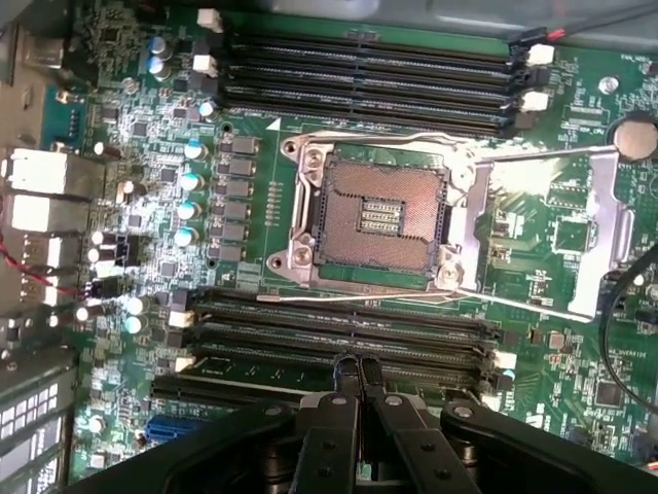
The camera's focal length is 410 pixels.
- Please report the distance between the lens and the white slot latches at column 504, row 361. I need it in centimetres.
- 17.8 cm.
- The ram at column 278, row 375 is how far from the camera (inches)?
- 7.4 in.
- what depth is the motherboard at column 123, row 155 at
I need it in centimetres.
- 19.9 cm.
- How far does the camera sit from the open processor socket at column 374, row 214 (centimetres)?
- 19.4 cm.
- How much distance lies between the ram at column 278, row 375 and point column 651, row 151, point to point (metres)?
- 0.202 m.
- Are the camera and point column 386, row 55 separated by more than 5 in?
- Yep.
